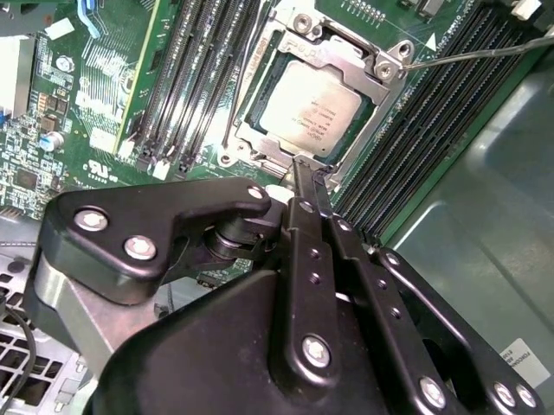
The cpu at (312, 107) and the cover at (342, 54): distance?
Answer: 2.9 cm.
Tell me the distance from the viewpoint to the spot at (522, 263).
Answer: 14.0 cm.
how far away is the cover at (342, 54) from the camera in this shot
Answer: 16.1 cm.
